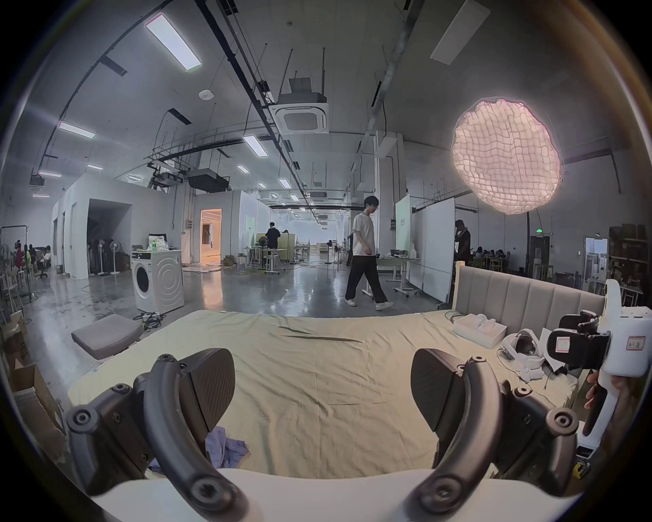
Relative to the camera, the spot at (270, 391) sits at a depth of 0.520 m.
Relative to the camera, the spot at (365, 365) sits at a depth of 0.692 m.
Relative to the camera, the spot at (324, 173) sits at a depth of 7.689 m.
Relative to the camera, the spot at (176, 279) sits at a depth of 2.161 m.
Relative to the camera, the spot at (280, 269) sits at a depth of 6.169 m.
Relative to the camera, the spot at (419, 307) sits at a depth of 2.813 m.
